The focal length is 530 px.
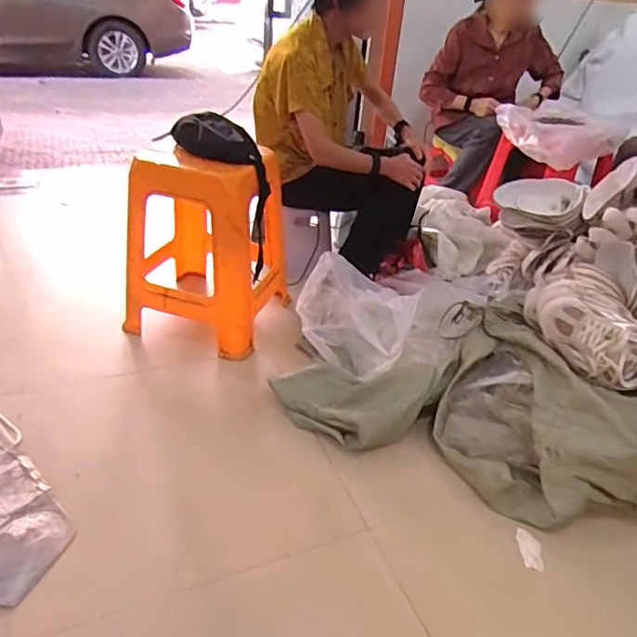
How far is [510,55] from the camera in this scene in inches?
97.66

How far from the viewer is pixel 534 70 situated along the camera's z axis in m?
2.50

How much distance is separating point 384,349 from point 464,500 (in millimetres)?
433

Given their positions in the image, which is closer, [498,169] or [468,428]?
[468,428]

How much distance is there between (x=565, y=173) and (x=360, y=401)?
1.27 meters

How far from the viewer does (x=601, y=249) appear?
1.39m

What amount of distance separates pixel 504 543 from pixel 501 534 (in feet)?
0.06

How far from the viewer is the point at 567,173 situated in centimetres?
192.0

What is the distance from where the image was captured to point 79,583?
2.951ft

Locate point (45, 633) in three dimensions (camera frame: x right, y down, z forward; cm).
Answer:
(-42.4, 49.0, 82.8)

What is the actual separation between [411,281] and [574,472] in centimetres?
79.3

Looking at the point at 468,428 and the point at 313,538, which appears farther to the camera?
the point at 468,428

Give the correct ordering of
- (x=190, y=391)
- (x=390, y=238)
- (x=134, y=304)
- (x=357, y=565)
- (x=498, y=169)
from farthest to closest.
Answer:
(x=498, y=169), (x=390, y=238), (x=134, y=304), (x=190, y=391), (x=357, y=565)

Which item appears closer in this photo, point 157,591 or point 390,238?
point 157,591

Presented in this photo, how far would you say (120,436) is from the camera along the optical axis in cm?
121.3

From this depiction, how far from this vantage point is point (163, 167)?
1336 mm

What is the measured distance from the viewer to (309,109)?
4.823ft

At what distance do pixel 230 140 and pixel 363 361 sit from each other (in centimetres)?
65.9

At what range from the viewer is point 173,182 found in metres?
1.31

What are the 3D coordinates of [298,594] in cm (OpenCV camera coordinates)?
(-3.5, 47.9, 92.3)

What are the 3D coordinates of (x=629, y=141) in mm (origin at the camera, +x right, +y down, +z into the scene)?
(1281, -730, 2197)

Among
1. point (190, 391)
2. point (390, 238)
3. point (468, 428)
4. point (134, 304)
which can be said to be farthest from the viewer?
point (390, 238)

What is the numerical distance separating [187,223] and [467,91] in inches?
58.07
